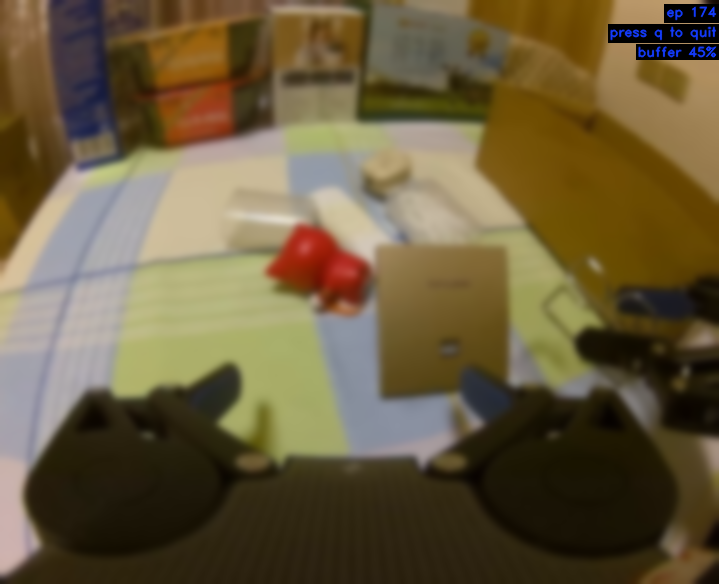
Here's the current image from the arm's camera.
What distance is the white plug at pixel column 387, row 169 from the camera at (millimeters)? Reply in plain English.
About 313 mm.
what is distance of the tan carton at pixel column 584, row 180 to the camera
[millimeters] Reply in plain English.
Roughly 236 mm.
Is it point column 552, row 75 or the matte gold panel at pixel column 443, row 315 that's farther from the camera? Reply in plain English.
Point column 552, row 75 is the farther one.
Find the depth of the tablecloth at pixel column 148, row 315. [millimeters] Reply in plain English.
Roughly 216 mm.
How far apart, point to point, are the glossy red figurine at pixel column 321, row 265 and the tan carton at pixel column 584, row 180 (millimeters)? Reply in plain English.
I'd say 243 mm.
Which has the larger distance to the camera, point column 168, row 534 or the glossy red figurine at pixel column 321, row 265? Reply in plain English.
The glossy red figurine at pixel column 321, row 265 sits farther back.
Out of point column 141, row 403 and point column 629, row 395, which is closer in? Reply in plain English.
That would be point column 141, row 403.
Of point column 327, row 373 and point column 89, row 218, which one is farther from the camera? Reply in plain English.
Point column 89, row 218 is further away.
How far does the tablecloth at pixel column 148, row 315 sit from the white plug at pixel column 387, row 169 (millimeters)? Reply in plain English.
That's roughly 249 mm.
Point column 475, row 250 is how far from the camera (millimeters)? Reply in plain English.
About 197 mm.
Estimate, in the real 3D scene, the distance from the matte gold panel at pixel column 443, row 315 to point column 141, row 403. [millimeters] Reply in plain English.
roughly 163 mm
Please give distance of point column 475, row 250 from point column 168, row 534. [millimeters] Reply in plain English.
It comes to 202 mm.
